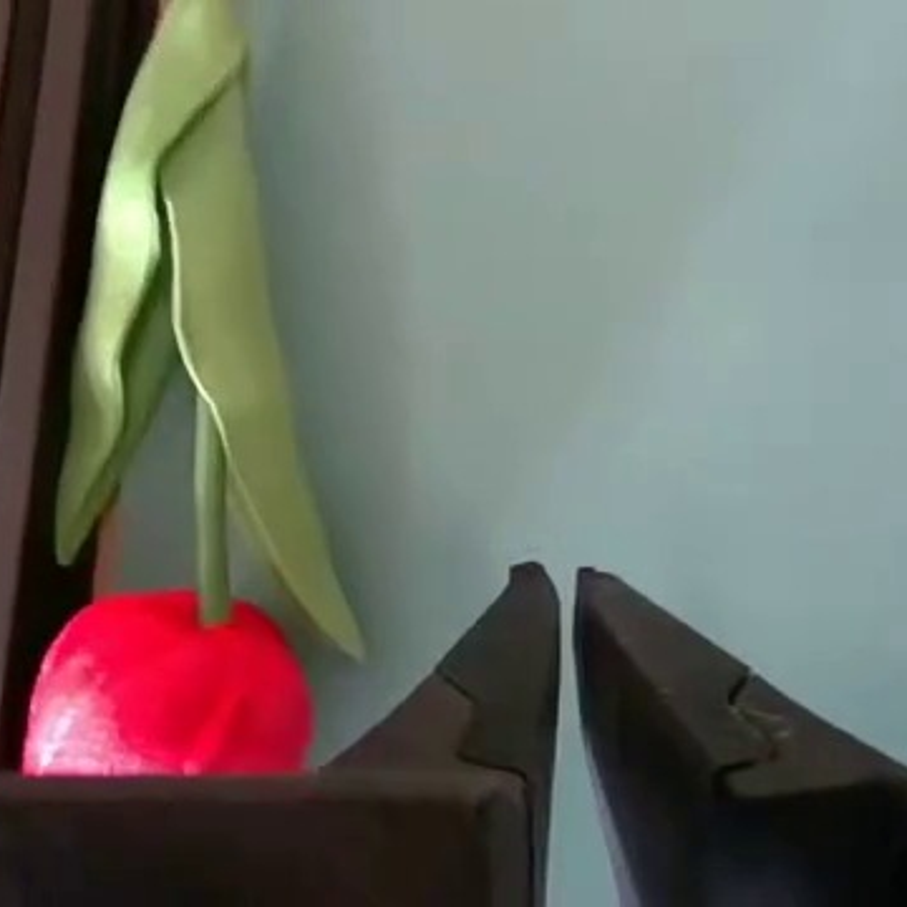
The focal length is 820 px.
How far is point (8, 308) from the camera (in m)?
0.124
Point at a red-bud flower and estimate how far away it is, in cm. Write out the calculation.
Position in the image: (162, 686)
Endpoints: (36, 682), (306, 682)
Apparent size = 306 - 36 = 270 px
Actual size ≈ 3.5 cm
Depth = focal length · actual size / apparent size = 820 · 3.5 / 270 = 10.6 cm
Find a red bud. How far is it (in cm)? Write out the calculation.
Position in the image: (248, 719)
Endpoints: (36, 682), (303, 682)
Apparent size = 303 - 36 = 267 px
Actual size ≈ 3.4 cm
Depth = focal length · actual size / apparent size = 820 · 3.4 / 267 = 10.4 cm
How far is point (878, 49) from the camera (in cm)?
13.5
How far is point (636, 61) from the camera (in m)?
0.138
